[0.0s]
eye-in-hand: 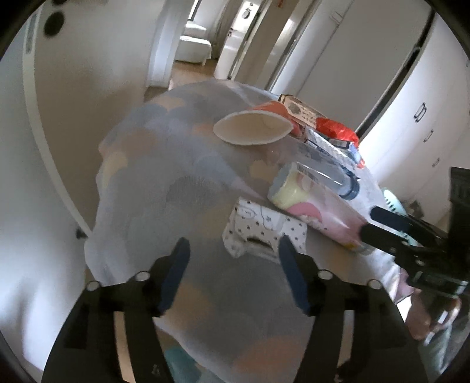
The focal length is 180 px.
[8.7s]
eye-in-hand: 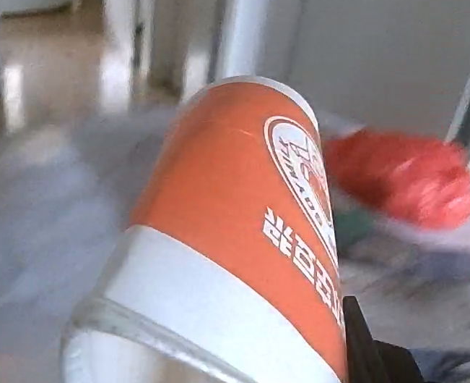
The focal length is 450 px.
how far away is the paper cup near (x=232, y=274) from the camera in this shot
The picture puts the paper cup near (x=232, y=274) at a depth of 2.9 inches.
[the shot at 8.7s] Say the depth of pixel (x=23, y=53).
The depth of pixel (x=23, y=53) is 96.0 inches.
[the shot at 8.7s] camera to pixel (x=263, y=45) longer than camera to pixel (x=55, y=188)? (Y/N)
Y.
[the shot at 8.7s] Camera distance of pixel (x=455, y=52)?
The camera's distance to pixel (x=455, y=52) comes out to 25.1 inches.
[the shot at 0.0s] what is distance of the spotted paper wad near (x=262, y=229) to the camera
The distance from the camera to the spotted paper wad near (x=262, y=229) is 6.6 inches.
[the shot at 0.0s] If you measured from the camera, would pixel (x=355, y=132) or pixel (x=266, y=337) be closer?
Weighing pixel (x=355, y=132) against pixel (x=266, y=337) for camera distance, the nearer is pixel (x=266, y=337).
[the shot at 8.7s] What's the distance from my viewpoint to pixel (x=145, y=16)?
The depth of pixel (x=145, y=16) is 84.1 inches.
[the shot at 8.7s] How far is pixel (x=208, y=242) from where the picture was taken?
Pixel (x=208, y=242) sits 3.1 inches from the camera.
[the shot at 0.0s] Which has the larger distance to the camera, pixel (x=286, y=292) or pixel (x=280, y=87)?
Between pixel (x=280, y=87) and pixel (x=286, y=292), the one that lies farther from the camera is pixel (x=280, y=87).
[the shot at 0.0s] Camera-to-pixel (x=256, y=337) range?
The distance from the camera to pixel (x=256, y=337) is 4.4 inches.
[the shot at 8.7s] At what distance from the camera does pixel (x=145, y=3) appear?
In camera coordinates, pixel (x=145, y=3) has a depth of 82.2 inches.
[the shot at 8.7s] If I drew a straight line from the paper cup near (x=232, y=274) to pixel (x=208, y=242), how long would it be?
Measured in 3D, the distance from the paper cup near (x=232, y=274) to pixel (x=208, y=242) is 0.3 inches.
